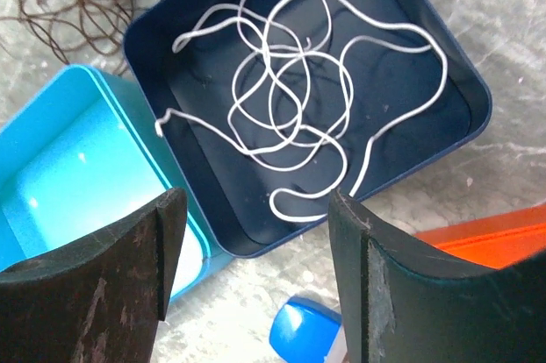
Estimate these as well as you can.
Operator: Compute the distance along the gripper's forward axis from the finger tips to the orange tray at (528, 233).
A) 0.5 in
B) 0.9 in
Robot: A)
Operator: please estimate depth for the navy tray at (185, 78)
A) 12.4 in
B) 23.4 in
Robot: A)
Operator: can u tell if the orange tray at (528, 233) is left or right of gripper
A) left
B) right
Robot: B)
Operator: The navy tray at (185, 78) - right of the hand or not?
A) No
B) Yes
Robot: A)
